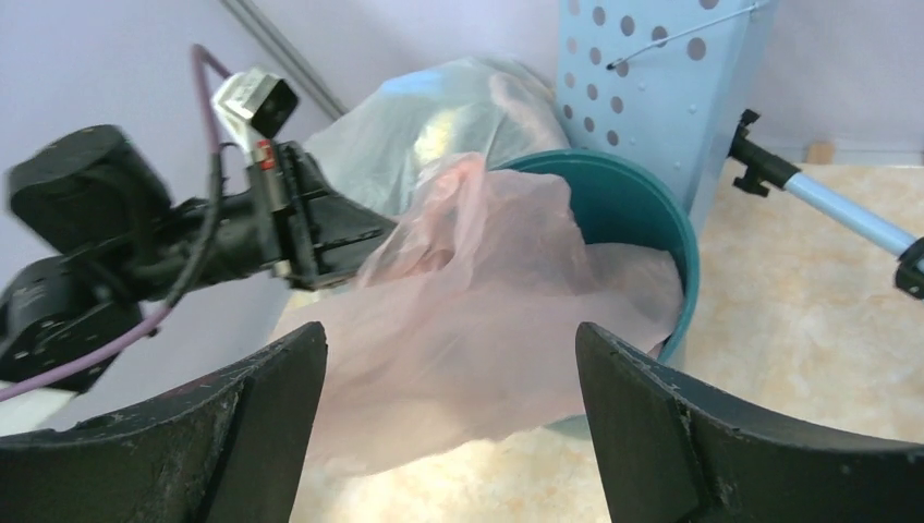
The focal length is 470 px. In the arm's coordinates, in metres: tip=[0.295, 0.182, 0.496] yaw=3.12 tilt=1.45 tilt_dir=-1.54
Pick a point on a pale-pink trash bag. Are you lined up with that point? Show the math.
Pale-pink trash bag: at (432, 376)
Spot straight below the gripper: (544, 412)
Gap right in the picture ≈ -0.045 m
Gap up in the picture ≈ 0.015 m
Picture right, in the arm's axes = (cos(yaw), sin(yaw)) = (cos(3.12), sin(3.12)) = (-1.000, 0.022)
Picture up, in the arm's axes = (-sin(yaw), cos(yaw)) = (-0.022, -1.000)
Move = gap right · picture right + gap up · picture up = -0.045 · (-1.000, 0.022) + 0.015 · (-0.022, -1.000) = (0.045, -0.016) m
Goal = tip + move = (0.295, 0.182) + (0.045, -0.016) = (0.340, 0.166) m
Distance to move = √(0.045² + (-0.016)²) = 0.048 m
Lined up (within 0.02 m)? 0.048 ≥ 0.02, so no
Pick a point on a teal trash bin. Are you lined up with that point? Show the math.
Teal trash bin: at (627, 211)
Spot straight below the gripper: (544, 412)
Gap right in the picture ≈ 0.058 m
Gap up in the picture ≈ 0.216 m
Picture right, in the arm's axes = (cos(yaw), sin(yaw)) = (cos(3.12), sin(3.12)) = (-1.000, 0.022)
Picture up, in the arm's axes = (-sin(yaw), cos(yaw)) = (-0.022, -1.000)
Move = gap right · picture right + gap up · picture up = 0.058 · (-1.000, 0.022) + 0.216 · (-0.022, -1.000) = (-0.063, -0.215) m
Goal = tip + move = (0.295, 0.182) + (-0.063, -0.215) = (0.232, -0.033) m
Distance to move = √((-0.063)² + (-0.215)²) = 0.224 m
Lined up (within 0.02 m)? 0.224 ≥ 0.02, so no
